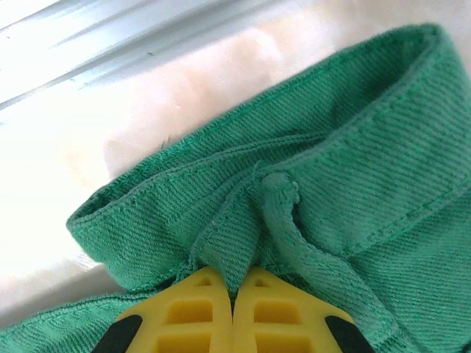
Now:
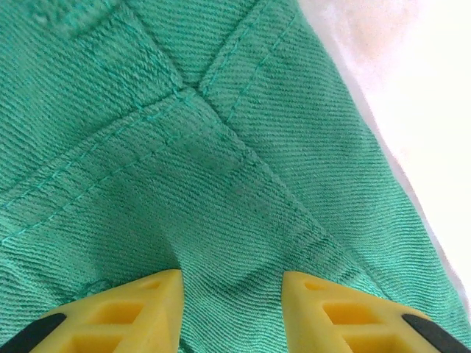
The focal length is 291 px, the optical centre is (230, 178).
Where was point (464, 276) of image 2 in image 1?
out of view
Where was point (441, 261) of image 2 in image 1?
out of view
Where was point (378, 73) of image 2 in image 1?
out of view
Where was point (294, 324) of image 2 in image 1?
on the gripper
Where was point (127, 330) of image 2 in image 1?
on the gripper
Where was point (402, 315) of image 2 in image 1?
on the gripper
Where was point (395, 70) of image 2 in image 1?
out of view
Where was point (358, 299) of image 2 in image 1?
on the gripper
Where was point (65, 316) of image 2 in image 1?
on the gripper
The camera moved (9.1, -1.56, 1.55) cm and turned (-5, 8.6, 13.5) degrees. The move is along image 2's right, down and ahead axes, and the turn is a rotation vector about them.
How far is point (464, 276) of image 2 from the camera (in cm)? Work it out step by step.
Same point in image 1: out of view, so can't triangulate
Depth: about 14.9 cm
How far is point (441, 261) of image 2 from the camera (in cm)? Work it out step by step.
Same point in image 1: out of view, so can't triangulate
Depth: about 14.3 cm
